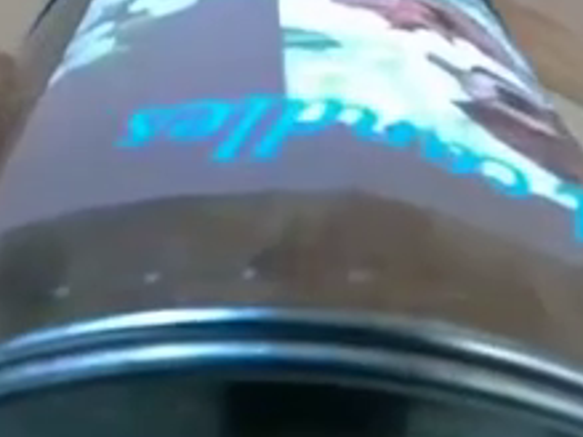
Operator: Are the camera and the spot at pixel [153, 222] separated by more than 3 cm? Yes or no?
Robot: yes
